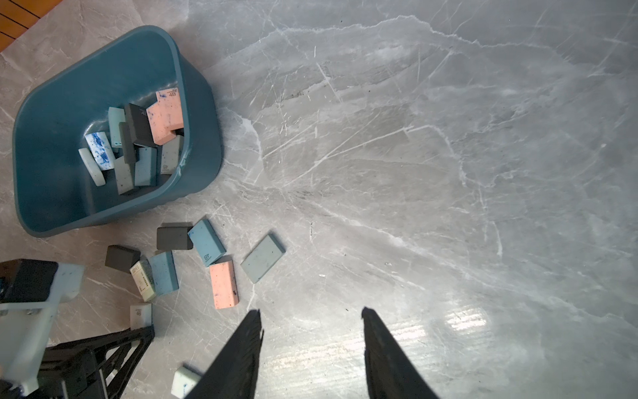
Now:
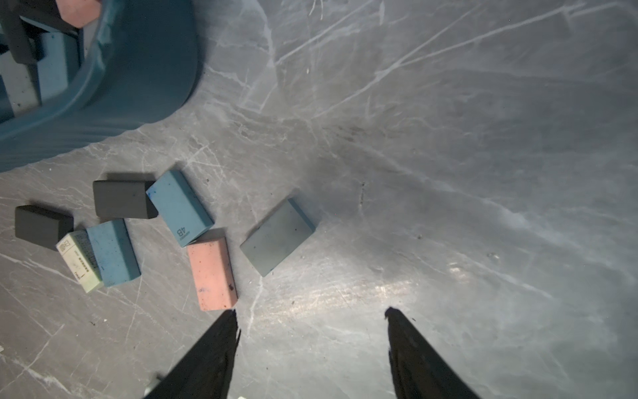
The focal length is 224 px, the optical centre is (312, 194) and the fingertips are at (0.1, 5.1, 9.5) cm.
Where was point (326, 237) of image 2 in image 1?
[292, 257]
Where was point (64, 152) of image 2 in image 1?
[142, 211]
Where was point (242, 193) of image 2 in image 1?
[243, 231]
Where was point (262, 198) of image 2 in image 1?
[254, 234]
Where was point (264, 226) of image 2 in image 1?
[254, 251]
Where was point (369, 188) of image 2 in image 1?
[315, 225]
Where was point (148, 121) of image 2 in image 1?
[193, 192]
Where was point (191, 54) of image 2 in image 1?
[218, 155]
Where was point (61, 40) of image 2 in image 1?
[150, 150]
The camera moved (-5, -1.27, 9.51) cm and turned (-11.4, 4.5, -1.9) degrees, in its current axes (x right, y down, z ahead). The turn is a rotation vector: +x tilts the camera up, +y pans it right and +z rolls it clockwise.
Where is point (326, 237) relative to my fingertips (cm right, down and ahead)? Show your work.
Same point in image 1: (292, 257)
Lens distortion: small
With the camera's turn undone = (292, 257) rotated by (11.4, -4.5, 1.9) degrees = (274, 210)
Shift in x = 274 - 326 = -52 px
Pixels from centre = 274 - 312 = -38 px
Depth = (focal length × move right - pixels from centre × move ahead) / shift = (224 × (-5) - (-38) × 9.51) / (-52) = (-1120 - (-361.38)) / (-52) = -758.62 / (-52) = 14.6 cm
Right of the camera ≈ 1.0 cm
Down from the camera ≈ 2.6 cm
Offset = (right, down, depth) - fingertips = (1.0, 2.6, 14.6) - (0.1, 5.1, 9.5) = (0.9, -2.5, 5.1) cm
Would closing now pinch that exact spot? no
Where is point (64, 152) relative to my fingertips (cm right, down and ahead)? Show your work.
Same point in image 1: (142, 211)
Lens distortion: small
With the camera's turn undone = (142, 211) rotated by (11.4, -4.5, 1.9) degrees = (111, 159)
Shift in x = 111 - 64 = 47 px
Pixels from centre = 111 - 312 = -201 px
Depth = (focal length × move right - pixels from centre × move ahead) / shift = (224 × (-5) - (-201) × 9.51) / 47 = (-1120 - (-1911.51)) / 47 = 791.51 / 47 = 16.8 cm
Right of the camera = (x - centre x) × depth / focal length = (64 - 312) × 16.8 / 224 = -18.6 cm
Down from the camera = (y - centre y) × depth / focal length = (152 - 194) × 16.8 / 224 = -3.1 cm
Offset = (right, down, depth) - fingertips = (-18.6, -3.1, 16.8) - (0.1, 5.1, 9.5) = (-18.7, -8.2, 7.3) cm
Would closing now pinch that exact spot? no
